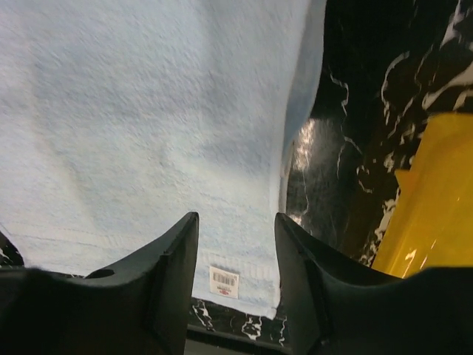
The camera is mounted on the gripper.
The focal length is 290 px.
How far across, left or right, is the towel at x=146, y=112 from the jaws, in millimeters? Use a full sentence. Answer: Lining my fingers up with the towel at x=146, y=112 takes a sideways move of 65 mm to the left.
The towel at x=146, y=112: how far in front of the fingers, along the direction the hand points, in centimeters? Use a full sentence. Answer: Only counting the approach direction, the towel at x=146, y=112 is forward of the fingertip plane by 9.0 cm.
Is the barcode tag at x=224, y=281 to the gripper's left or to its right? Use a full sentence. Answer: Relative to my fingers, the barcode tag at x=224, y=281 is on my left.
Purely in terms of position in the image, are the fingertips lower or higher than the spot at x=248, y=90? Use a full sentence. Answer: In the image, the fingertips appear lower than the spot at x=248, y=90.
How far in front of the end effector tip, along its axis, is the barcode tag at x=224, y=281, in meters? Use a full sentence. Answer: Measured along the approach axis, the fingertips are short of the barcode tag at x=224, y=281 by 0.033 m.
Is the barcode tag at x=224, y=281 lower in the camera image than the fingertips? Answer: Yes.
